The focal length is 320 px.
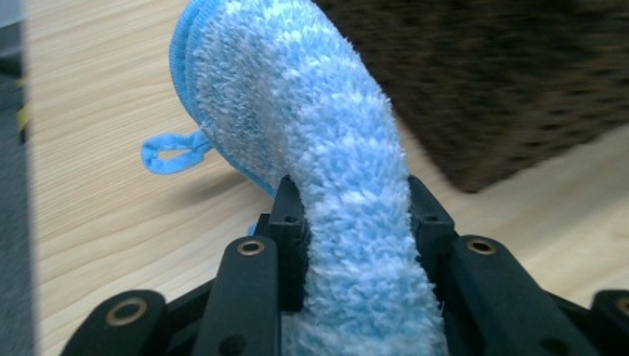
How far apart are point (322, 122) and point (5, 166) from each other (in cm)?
128.6

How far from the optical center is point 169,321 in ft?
0.207

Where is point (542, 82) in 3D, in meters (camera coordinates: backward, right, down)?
(-0.114, 0.081, -0.034)

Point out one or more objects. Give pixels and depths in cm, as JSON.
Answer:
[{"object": "fluffy blue cloth", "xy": [312, 126], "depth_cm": 8.0}]

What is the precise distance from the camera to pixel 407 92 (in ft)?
0.623

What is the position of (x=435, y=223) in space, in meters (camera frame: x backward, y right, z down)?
(-0.076, 0.028, 0.011)

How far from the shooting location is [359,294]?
0.221 ft

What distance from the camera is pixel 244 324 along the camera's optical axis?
0.052 m

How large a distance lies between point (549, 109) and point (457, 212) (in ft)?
0.224

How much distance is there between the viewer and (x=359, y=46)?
0.694ft

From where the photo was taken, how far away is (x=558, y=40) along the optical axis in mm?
103

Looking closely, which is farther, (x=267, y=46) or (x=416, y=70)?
(x=416, y=70)

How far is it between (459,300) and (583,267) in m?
0.136

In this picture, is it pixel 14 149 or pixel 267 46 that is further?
pixel 14 149

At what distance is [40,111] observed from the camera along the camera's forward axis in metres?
0.232

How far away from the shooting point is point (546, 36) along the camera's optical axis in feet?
0.342

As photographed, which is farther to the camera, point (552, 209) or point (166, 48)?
point (166, 48)

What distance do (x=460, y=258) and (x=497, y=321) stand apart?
1.8cm
